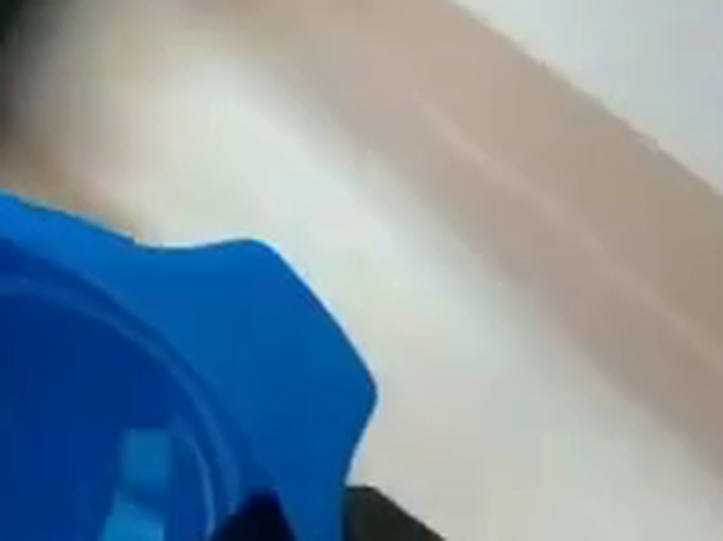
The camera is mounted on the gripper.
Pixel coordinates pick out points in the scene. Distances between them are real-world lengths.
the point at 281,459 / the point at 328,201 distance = 17.1 cm
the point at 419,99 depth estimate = 25.0 cm
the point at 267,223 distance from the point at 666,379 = 10.1 cm
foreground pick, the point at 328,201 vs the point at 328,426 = the point at 328,426
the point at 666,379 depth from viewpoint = 21.0 cm
